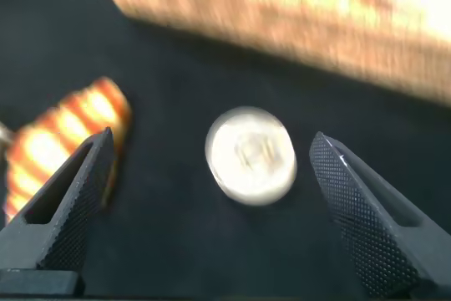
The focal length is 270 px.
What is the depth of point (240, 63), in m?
0.255
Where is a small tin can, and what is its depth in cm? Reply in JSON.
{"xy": [250, 155], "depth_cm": 21.1}
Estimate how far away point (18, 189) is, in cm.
21.8
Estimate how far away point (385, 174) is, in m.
0.234
